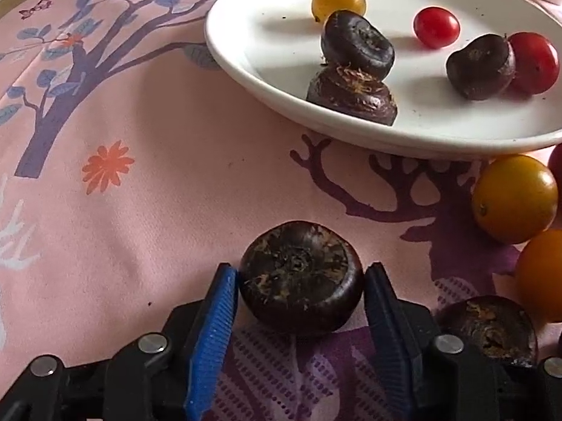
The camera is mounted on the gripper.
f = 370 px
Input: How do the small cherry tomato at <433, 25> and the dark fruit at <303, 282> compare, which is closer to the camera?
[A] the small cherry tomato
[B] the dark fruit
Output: [B] the dark fruit
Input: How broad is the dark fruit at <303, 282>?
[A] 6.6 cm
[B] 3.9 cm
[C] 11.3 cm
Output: [B] 3.9 cm
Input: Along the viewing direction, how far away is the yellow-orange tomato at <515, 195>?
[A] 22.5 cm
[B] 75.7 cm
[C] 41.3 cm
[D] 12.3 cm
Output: [D] 12.3 cm
